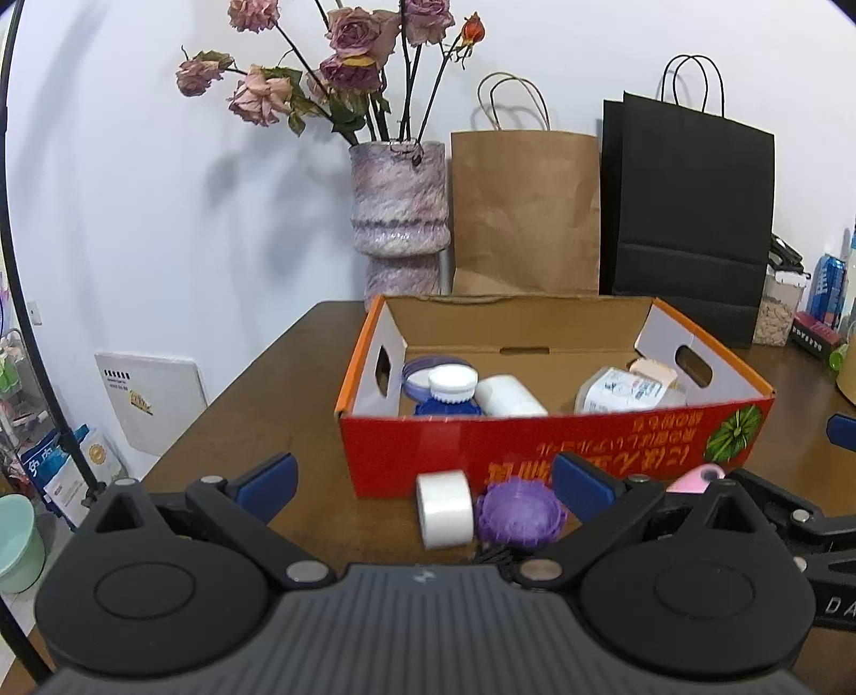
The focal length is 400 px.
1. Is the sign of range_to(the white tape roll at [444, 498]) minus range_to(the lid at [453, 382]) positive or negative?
negative
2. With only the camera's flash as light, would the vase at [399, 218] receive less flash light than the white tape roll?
yes
